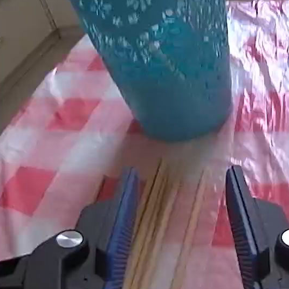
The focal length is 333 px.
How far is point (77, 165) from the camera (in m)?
0.309
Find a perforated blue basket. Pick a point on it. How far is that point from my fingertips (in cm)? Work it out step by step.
Where the fingertips would meet: pixel (185, 187), depth ≈ 12.9 cm
Perforated blue basket: pixel (161, 48), depth ≈ 23.8 cm
Forward = object depth - fingertip depth = 23.8 - 12.9 = 10.9 cm
Right of the fingertips ≈ -1.6 cm
Down from the fingertips ≈ -7.1 cm
Straight-line distance = sqrt(forward^2 + right^2 + down^2) = sqrt(10.9^2 + (-1.6)^2 + (-7.1)^2) = 13.1 cm
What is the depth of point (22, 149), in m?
0.346
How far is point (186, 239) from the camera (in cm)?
22.2
